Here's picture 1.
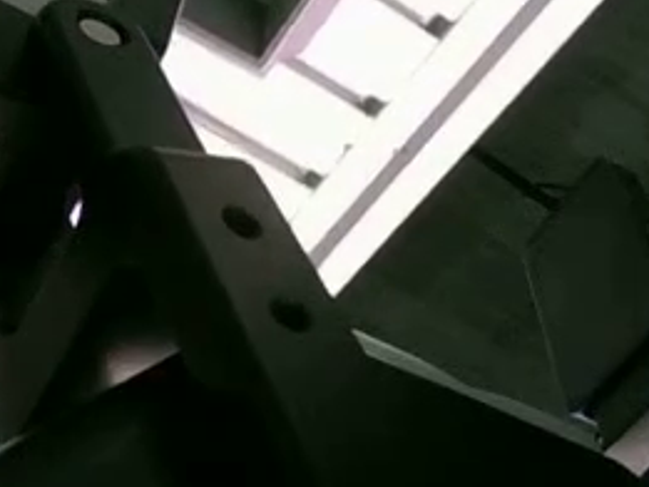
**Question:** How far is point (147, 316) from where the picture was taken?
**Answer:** 94mm

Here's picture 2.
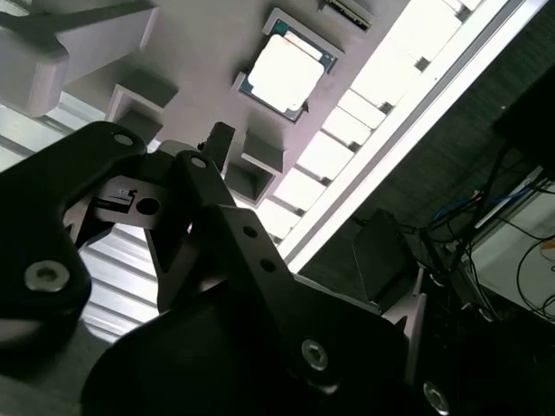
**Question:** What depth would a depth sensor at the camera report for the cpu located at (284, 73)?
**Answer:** 246mm

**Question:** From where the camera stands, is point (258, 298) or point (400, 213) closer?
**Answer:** Point (258, 298)

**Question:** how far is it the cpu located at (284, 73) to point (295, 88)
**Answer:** 13mm

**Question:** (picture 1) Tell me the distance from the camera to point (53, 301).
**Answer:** 102mm

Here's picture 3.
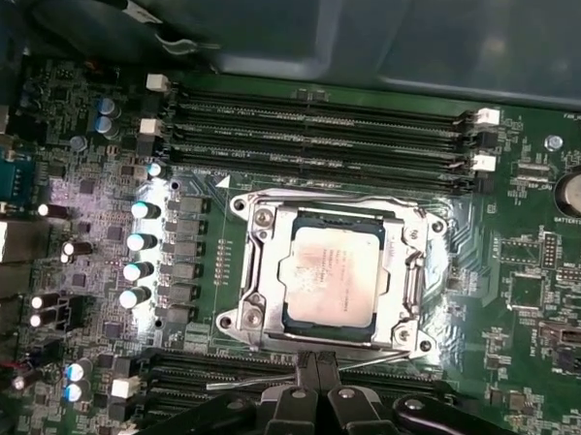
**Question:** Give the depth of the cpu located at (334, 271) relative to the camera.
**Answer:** 175mm

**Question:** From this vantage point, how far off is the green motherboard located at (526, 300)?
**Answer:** 181mm

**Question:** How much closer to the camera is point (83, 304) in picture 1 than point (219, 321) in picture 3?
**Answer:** 84mm

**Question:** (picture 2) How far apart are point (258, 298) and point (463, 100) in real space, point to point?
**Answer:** 1233mm

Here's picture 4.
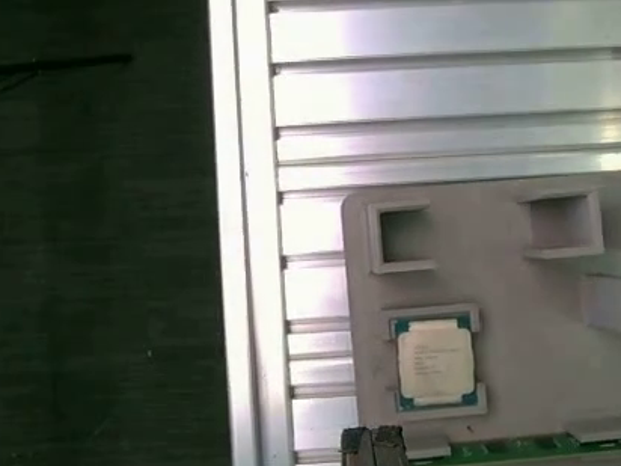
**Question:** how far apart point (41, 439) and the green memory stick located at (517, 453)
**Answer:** 1131mm

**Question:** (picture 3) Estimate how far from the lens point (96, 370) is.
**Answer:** 183mm

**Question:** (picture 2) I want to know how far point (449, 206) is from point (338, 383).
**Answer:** 1400mm

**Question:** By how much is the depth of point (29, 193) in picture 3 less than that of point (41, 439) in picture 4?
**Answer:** 1030mm

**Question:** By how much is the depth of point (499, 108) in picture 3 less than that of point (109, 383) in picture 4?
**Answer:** 1028mm

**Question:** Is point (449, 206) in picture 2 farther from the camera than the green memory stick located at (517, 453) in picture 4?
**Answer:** Yes

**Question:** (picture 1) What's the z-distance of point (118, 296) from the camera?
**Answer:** 95mm

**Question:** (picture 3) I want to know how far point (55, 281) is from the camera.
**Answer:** 185mm

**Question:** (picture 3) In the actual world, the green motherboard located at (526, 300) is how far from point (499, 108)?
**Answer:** 94mm

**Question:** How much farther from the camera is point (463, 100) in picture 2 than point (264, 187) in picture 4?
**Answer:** 731mm

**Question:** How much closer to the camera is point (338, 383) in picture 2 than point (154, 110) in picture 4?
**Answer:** 1148mm

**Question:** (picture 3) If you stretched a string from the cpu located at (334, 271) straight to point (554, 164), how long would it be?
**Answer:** 120mm

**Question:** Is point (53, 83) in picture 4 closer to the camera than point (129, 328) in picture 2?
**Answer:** No

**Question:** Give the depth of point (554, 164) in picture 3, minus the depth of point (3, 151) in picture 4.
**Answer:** -1040mm

